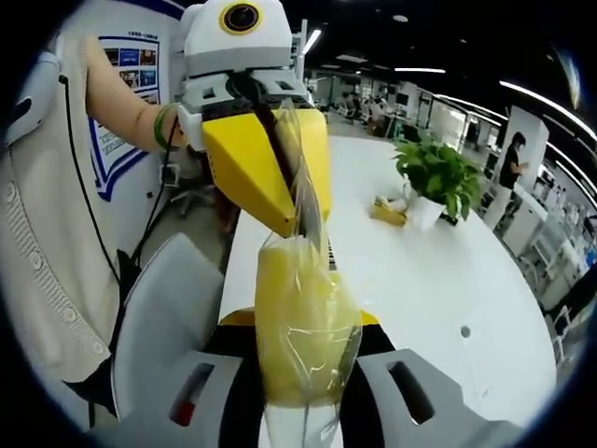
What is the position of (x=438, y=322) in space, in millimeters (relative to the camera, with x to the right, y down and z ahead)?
(346, 254, 351)

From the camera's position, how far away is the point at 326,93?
495.1cm

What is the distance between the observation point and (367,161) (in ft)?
3.79

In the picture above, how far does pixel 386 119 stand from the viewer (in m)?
4.39

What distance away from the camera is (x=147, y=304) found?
0.786 ft

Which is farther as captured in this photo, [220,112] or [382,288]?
[382,288]

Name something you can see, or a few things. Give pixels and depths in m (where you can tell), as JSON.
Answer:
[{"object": "clear plastic bag", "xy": [300, 201]}, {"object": "white table", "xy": [438, 280], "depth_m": 0.454}, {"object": "yellow silicone block", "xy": [303, 327], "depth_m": 0.057}, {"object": "potted green plant", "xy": [438, 182], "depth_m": 0.476}]

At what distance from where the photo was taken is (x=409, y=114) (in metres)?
4.47

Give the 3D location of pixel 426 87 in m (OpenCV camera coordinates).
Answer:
(3.622, -3.808, 3.769)

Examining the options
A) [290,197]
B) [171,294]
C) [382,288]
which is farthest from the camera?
[382,288]

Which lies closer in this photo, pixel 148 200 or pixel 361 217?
pixel 361 217

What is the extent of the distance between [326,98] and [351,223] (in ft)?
18.81

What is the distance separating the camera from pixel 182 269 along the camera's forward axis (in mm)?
336

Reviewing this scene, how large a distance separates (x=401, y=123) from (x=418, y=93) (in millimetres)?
1309

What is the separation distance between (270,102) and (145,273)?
348 mm

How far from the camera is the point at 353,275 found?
47.6 centimetres

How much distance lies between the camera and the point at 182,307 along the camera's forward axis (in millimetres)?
310

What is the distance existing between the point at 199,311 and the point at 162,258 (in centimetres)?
13.8
